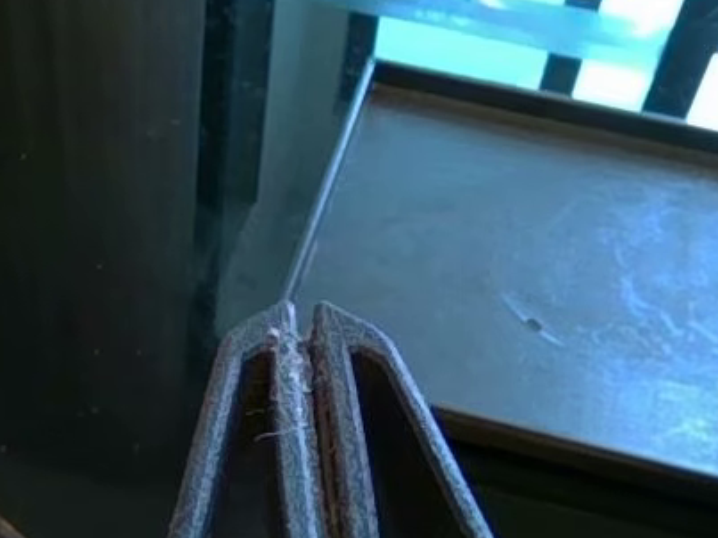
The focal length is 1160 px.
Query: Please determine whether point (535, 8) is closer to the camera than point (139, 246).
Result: Nope.
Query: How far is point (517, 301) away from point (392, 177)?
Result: Approx. 0.100m.
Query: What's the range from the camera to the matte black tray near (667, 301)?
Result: Approx. 0.560m.
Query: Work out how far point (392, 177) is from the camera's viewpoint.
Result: Approx. 0.605m.
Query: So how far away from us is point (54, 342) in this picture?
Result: Approx. 0.488m.
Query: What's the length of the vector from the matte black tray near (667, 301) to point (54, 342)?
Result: Approx. 0.280m.
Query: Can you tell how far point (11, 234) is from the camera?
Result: Approx. 0.536m.
